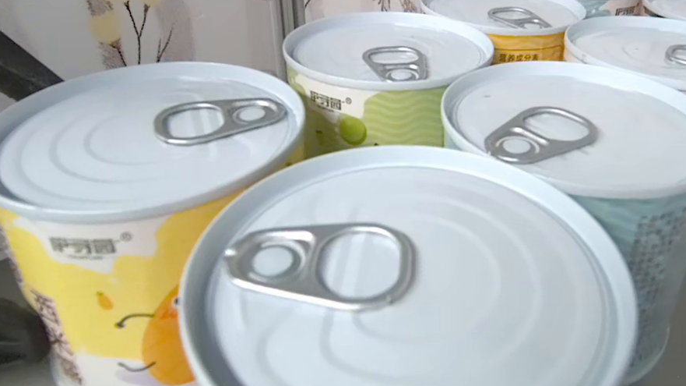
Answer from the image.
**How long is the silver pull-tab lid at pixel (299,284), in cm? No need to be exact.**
3cm

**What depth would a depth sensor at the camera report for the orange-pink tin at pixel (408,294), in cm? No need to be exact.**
9cm

